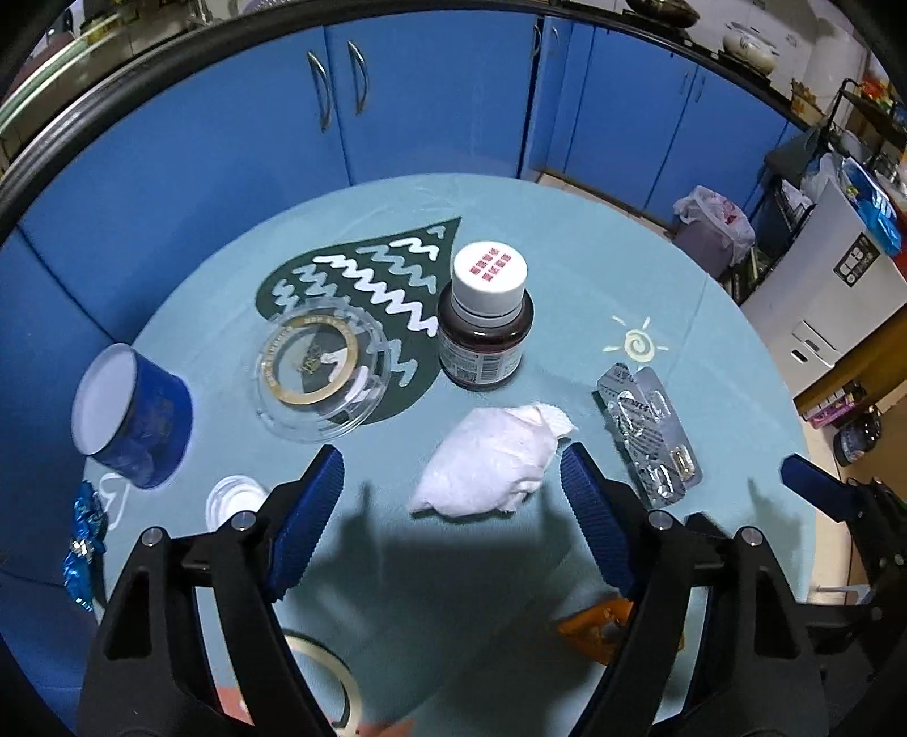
[request] Which way would a fan aimed from the silver blister pack @ (649, 434) at the brown medicine bottle @ (486, 318) push the air, right or left as seen by the camera?
[reply] Left.
[request] If you cut out the small white cap @ (236, 502) and the silver blister pack @ (649, 434) and pasted them in a row keeping their left-to-right order, which would be leftmost, the small white cap @ (236, 502) or the silver blister pack @ (649, 434)?
[reply] The small white cap.
[request] Working up from the photo's lower edge, would the orange wrapper @ (596, 621) be met sooner than the silver blister pack @ (649, 434)?
[reply] Yes.
[request] For a vector drawn from the orange wrapper @ (596, 621) to the small white cap @ (236, 502) in image coordinates, does its horizontal component point left or right?
[reply] Left.
